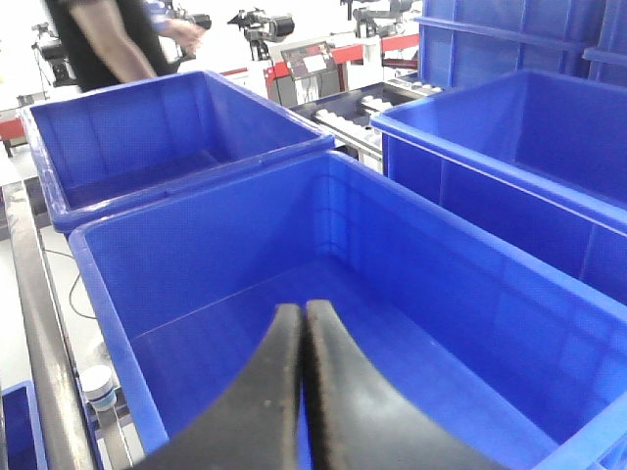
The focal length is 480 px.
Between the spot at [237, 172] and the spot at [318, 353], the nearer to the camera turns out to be the spot at [318, 353].
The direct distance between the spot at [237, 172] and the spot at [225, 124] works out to 0.41 m.
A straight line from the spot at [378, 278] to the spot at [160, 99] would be 0.60 m long.
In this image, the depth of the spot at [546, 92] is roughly 0.82 m.
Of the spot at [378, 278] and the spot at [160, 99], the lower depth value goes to the spot at [378, 278].
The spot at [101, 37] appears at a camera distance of 1.20 m.
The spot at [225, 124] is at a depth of 0.95 m.
